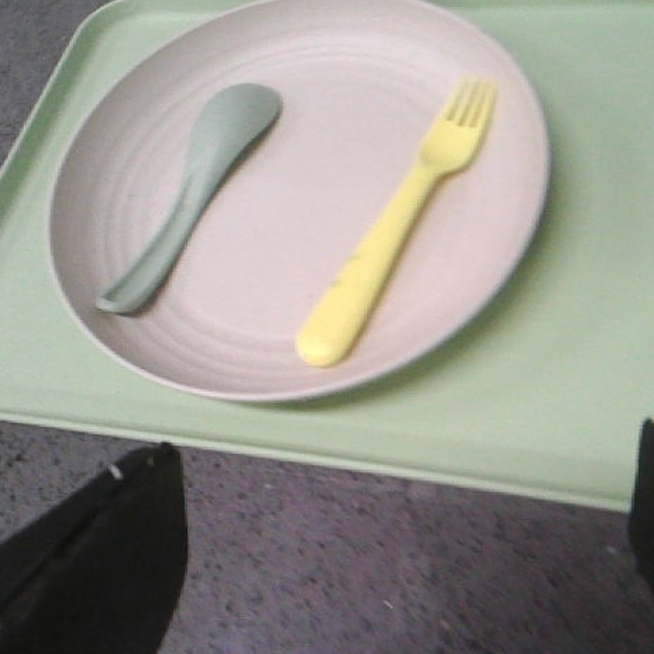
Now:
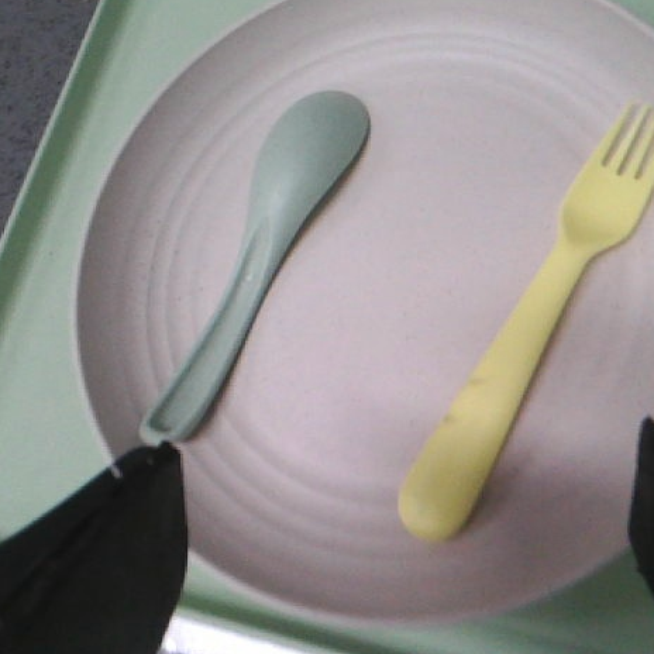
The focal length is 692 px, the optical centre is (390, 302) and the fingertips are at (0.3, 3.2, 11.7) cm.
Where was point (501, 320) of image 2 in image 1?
[375, 223]
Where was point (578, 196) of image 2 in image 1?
[430, 140]
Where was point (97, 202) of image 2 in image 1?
[68, 153]
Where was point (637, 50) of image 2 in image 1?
[469, 42]
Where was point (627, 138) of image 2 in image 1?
[464, 101]
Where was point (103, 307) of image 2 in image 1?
[71, 230]
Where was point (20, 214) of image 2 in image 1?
[3, 181]
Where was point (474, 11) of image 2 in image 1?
[359, 27]
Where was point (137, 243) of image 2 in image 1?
[99, 186]
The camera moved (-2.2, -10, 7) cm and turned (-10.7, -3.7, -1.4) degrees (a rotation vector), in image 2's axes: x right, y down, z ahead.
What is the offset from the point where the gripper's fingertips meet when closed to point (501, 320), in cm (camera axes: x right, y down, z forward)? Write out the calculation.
Same point in image 1: (375, 223)
Lens distortion: small
Without the rotation = (375, 223) rotated by (10.7, 3.7, 1.4) degrees = (424, 88)
Disparity in y = 88 - 320 = -232 px
Pixels from centre = 88 - 302 = -214 px
Depth = (focal length * move down - pixels from centre * move ahead) / disparity = (692 * (-10) - (-214) * 7) / (-232) = (-6920 - (-1498)) / (-232) = -5422 / (-232) = 23.4 cm
Right of the camera = (x - centre x) * depth / focal length = (501 - 390) * 23.4 / 692 = 3.8 cm
Down from the camera = (y - centre y) * depth / focal length = (320 - 302) * 23.4 / 692 = 0.6 cm
Offset = (right, down, depth) - fingertips = (3.8, 0.6, 23.4) - (0.3, 3.2, 11.7) = (3.5, -2.6, 11.7) cm
Between the fingers? no
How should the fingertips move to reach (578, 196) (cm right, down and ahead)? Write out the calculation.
Same point in image 1: (430, 140)
Lens distortion: small
Without the rotation = (430, 140) rotated by (10.7, 3.7, 1.4) degrees = (485, -4)
Disparity in y = -4 - 196 = -200 px
Pixels from centre = -4 - 302 = -306 px
Depth = (focal length * move down - pixels from centre * move ahead) / disparity = (692 * (-10) - (-306) * 7) / (-200) = (-6920 - (-2142)) / (-200) = -4778 / (-200) = 23.9 cm
Right of the camera = (x - centre x) * depth / focal length = (578 - 390) * 23.9 / 692 = 6.5 cm
Down from the camera = (y - centre y) * depth / focal length = (196 - 302) * 23.9 / 692 = -3.7 cm
Offset = (right, down, depth) - fingertips = (6.5, -3.7, 23.9) - (0.3, 3.2, 11.7) = (6.2, -6.9, 12.2) cm
Between the fingers? no
